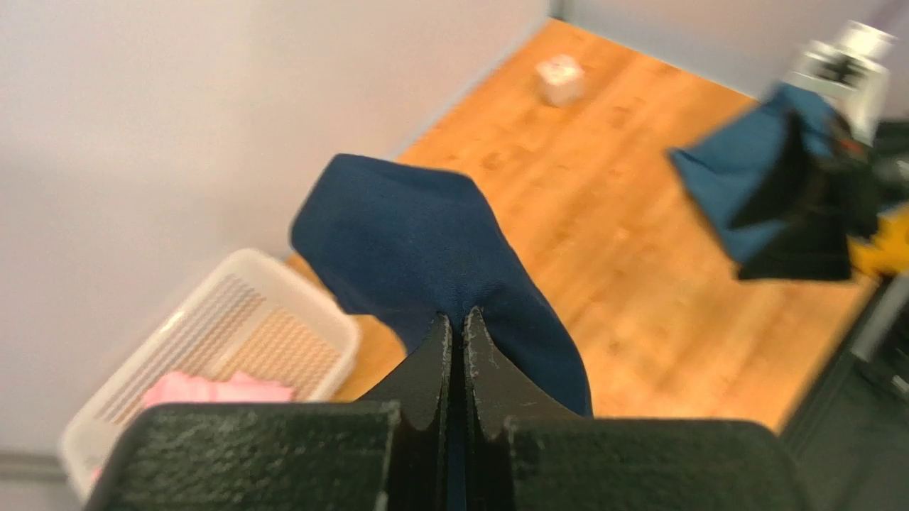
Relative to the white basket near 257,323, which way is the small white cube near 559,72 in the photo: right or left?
right
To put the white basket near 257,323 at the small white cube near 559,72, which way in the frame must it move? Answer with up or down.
up
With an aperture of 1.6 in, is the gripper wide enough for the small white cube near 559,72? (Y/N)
N
